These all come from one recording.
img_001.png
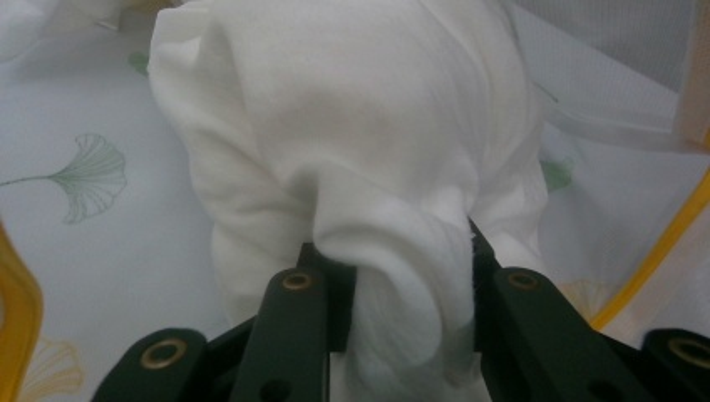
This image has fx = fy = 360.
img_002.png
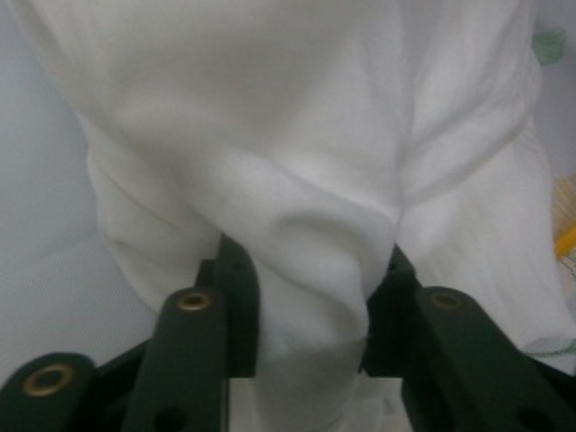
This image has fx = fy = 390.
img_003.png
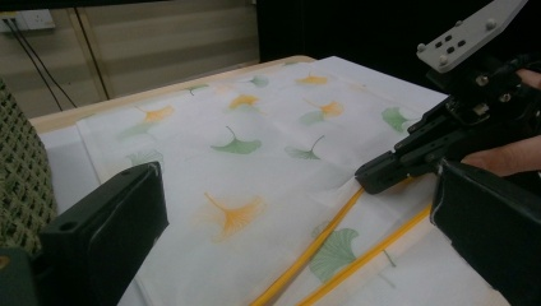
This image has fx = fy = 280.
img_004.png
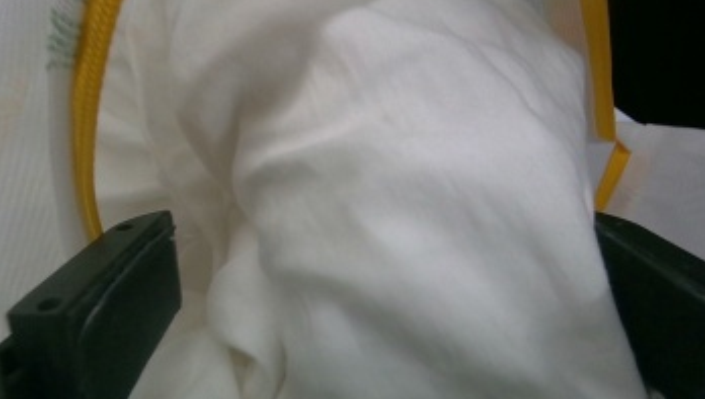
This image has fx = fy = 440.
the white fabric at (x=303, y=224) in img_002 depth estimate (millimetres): 81
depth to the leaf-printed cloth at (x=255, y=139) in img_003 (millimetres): 329
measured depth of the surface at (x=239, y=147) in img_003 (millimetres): 316
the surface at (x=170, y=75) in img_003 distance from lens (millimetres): 1560
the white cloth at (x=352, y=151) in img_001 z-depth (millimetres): 85
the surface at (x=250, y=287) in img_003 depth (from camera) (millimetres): 187
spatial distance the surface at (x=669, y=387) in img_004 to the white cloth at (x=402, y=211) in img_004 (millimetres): 48
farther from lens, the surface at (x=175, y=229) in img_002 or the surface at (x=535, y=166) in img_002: surface at (x=535, y=166) in img_002
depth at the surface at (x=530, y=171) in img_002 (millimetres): 123
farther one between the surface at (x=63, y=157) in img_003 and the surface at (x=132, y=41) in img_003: surface at (x=132, y=41) in img_003
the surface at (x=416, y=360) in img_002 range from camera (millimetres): 71
